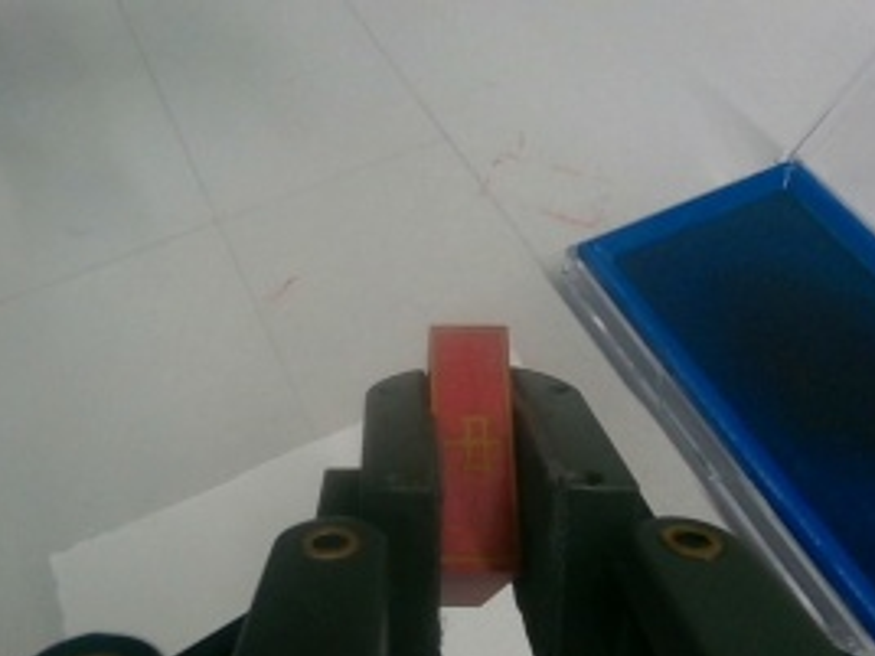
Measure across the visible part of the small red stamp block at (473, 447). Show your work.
Physical span ~ 3.8 cm
Endpoints: (466, 329), (484, 602)
Span in the image = sqrt((484 - 466)**2 + (602 - 329)**2) = 274 px
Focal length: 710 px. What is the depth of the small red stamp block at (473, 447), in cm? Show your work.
Distance = focal length * physical span / span in the image = 710 * 3.8 / 274 = 9.8 cm
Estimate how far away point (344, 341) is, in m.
0.227
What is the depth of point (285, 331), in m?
0.230
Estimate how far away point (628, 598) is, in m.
0.071
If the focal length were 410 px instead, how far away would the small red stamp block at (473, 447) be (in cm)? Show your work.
Distance = focal length * physical span / span in the image = 410 * 3.8 / 274 = 5.7 cm
